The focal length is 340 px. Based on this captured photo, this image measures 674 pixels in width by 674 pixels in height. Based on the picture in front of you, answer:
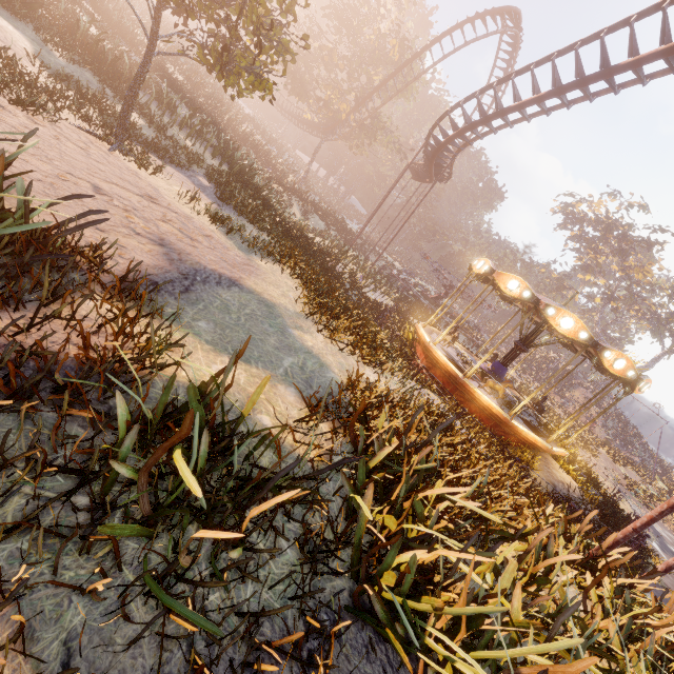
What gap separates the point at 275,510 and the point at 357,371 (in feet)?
9.98

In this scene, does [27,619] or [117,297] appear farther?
[117,297]

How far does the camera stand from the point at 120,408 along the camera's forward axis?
2234 mm

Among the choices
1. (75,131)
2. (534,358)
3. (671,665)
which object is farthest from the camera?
(534,358)

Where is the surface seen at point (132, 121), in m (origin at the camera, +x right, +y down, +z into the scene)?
(-6.53, -6.86, 10.74)

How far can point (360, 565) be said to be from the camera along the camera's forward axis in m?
2.77

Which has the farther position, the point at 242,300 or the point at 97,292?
the point at 242,300

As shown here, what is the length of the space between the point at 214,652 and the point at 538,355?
201 ft

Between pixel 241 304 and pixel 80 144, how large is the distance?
5.32 meters

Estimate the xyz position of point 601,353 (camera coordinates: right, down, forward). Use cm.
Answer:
(817, 50, 1040)

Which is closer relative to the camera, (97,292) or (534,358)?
(97,292)

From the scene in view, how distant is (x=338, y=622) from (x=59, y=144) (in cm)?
889

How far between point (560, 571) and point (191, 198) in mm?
11381

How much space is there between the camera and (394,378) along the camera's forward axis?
810 cm

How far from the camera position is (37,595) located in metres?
1.77

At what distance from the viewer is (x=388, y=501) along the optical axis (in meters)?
3.58

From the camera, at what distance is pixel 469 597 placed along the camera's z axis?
2.97 m

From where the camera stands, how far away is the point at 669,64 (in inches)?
446

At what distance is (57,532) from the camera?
1.95 metres

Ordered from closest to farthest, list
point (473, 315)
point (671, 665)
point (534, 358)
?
1. point (671, 665)
2. point (534, 358)
3. point (473, 315)

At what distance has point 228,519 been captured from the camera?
2.73 meters

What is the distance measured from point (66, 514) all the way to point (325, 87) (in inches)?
1592

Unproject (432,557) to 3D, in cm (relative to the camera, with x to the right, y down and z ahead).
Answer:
(91, 210, 321)
